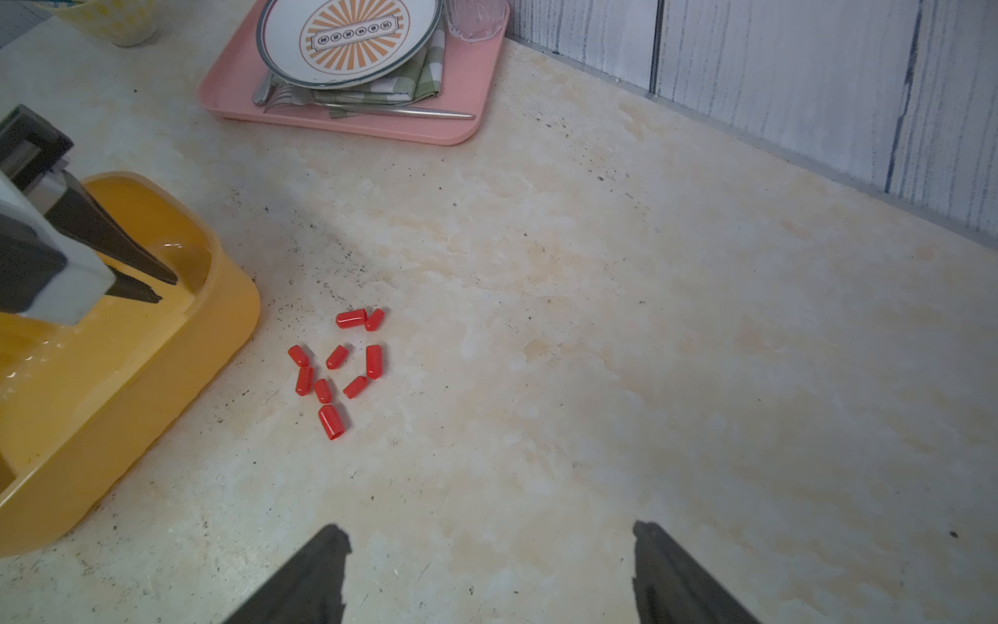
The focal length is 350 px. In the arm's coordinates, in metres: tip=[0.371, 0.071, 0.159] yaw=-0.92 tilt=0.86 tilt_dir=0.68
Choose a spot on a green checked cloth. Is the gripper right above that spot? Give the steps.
Green checked cloth: pixel (414, 83)
Spot straight below the gripper: (501, 503)
Error right in the image ≈ -0.086 m
Error up in the image ≈ 0.357 m
Image right, in the arm's axes = (cos(yaw), sin(yaw)) = (cos(-0.92), sin(-0.92)) = (0.606, -0.796)
Image up, in the arm's axes = (-sin(yaw), cos(yaw)) = (0.796, 0.606)
Move = error right × image right + error up × image up = -0.086 × (0.606, -0.796) + 0.357 × (0.796, 0.606) = (0.232, 0.285) m
New position = tip + move = (0.371, 0.071) + (0.232, 0.285) = (0.603, 0.356) m
Distance to move = √(0.232² + 0.285²) = 0.367 m
Lined up (within 0.02 m)? 0.367 ≥ 0.02, so no
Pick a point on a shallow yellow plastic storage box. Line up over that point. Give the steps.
Shallow yellow plastic storage box: pixel (102, 417)
Spot straight below the gripper: (501, 503)
Error right in the image ≈ -0.236 m
Error up in the image ≈ 0.044 m
Image right, in the arm's axes = (cos(yaw), sin(yaw)) = (cos(-0.92), sin(-0.92)) = (0.606, -0.796)
Image up, in the arm's axes = (-sin(yaw), cos(yaw)) = (0.796, 0.606)
Move = error right × image right + error up × image up = -0.236 × (0.606, -0.796) + 0.044 × (0.796, 0.606) = (-0.108, 0.215) m
New position = tip + move = (0.371, 0.071) + (-0.108, 0.215) = (0.263, 0.286) m
Distance to move = √((-0.108)² + 0.215²) = 0.241 m
Lined up before the move (within 0.02 m)? 0.241 ≥ 0.02, so no
